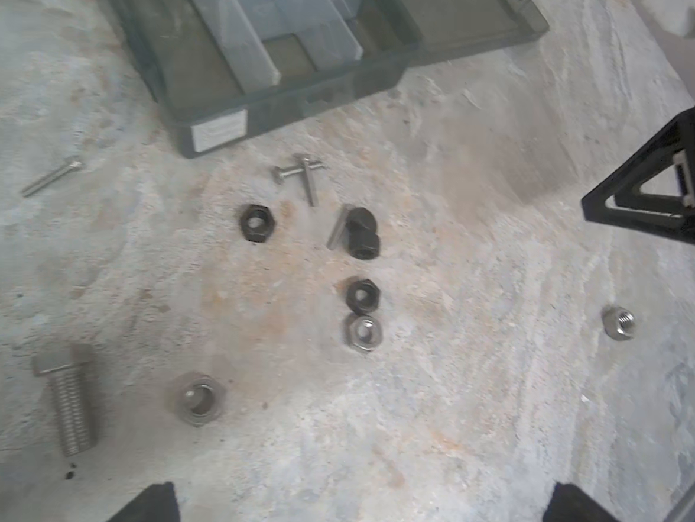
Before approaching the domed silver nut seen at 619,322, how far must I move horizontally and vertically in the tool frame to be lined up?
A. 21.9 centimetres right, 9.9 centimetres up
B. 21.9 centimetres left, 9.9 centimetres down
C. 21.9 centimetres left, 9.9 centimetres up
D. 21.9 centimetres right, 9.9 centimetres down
D. 21.9 centimetres right, 9.9 centimetres down
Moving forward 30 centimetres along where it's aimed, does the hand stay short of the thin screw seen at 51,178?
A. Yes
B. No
B. No
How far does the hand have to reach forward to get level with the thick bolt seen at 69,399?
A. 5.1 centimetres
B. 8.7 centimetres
B. 8.7 centimetres
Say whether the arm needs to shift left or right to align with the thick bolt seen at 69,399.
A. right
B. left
B. left
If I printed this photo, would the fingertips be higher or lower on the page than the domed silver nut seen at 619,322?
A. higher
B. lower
B. lower
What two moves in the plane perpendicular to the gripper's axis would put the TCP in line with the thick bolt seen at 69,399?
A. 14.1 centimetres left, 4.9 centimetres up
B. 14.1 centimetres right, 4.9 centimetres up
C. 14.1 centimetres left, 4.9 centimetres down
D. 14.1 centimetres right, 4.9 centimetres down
C. 14.1 centimetres left, 4.9 centimetres down
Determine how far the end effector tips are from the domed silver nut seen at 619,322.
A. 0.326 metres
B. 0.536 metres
A. 0.326 metres
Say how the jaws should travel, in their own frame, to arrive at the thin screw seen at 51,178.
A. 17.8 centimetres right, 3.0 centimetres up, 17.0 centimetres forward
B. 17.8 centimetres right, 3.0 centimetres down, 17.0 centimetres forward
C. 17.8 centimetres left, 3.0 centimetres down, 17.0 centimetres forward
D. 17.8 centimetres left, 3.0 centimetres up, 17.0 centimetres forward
D. 17.8 centimetres left, 3.0 centimetres up, 17.0 centimetres forward
